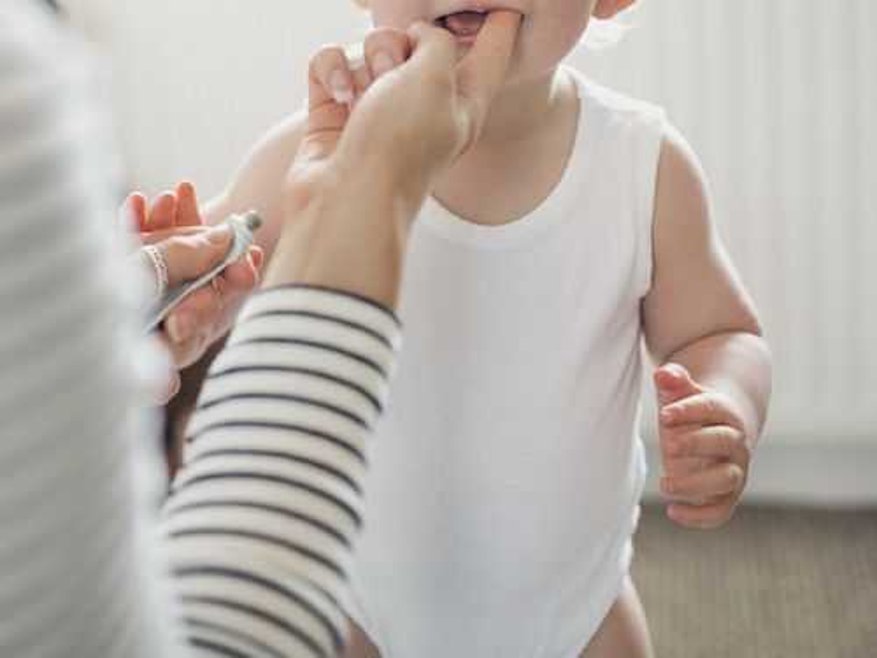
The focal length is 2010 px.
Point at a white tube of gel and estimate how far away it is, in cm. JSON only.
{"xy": [193, 285], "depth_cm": 88.4}
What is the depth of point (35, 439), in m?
0.535
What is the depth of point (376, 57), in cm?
81.7
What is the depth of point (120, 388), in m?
0.548
